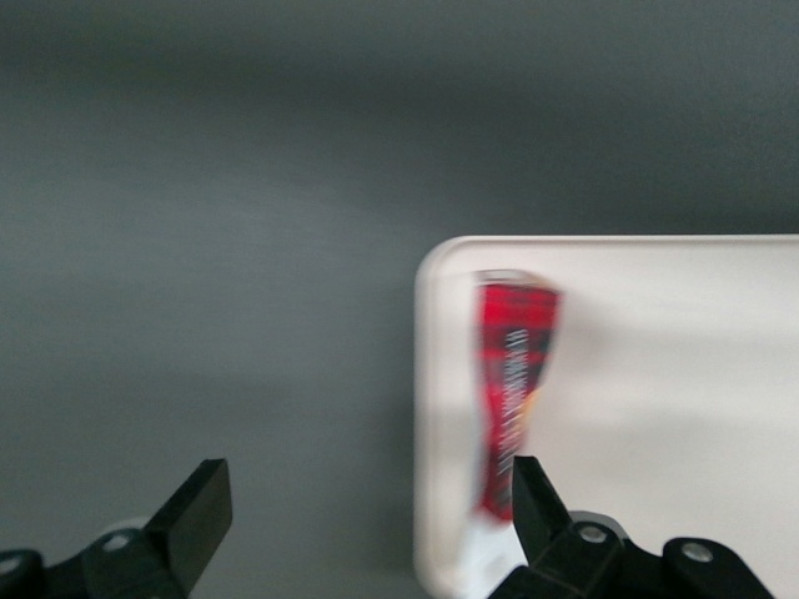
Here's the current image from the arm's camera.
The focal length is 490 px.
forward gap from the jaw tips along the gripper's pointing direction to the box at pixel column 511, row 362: 94 millimeters.
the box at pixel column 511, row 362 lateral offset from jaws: 70 millimeters to the right.
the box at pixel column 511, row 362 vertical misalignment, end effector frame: 7 millimeters up.
